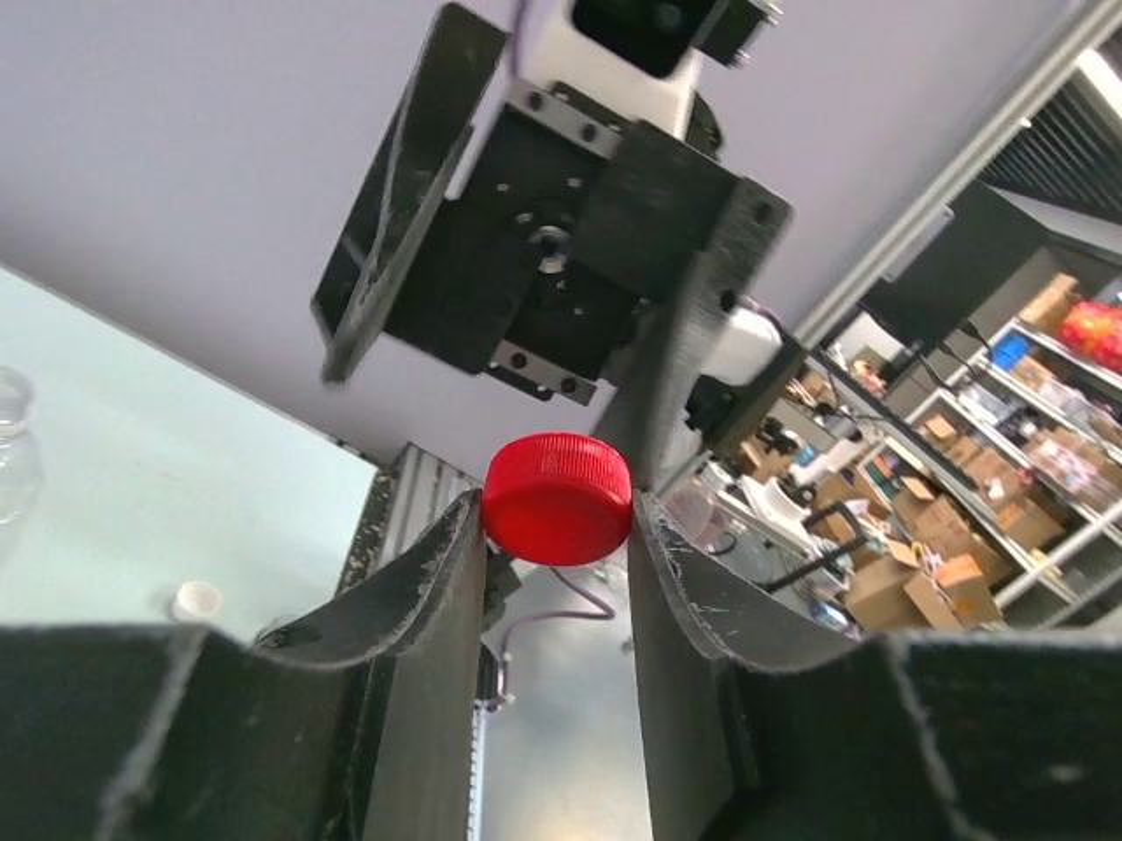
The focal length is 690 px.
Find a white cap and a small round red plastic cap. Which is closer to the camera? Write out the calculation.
White cap: pixel (197, 603), depth ≈ 51.5 cm
Small round red plastic cap: pixel (558, 486), depth ≈ 13.3 cm
Comparison: 13.3 < 51.5
Closer to the camera: small round red plastic cap
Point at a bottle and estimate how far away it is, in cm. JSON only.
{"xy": [13, 482], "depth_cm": 32.2}
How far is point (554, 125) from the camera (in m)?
0.22
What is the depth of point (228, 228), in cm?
73.4
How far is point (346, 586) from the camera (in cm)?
63.3
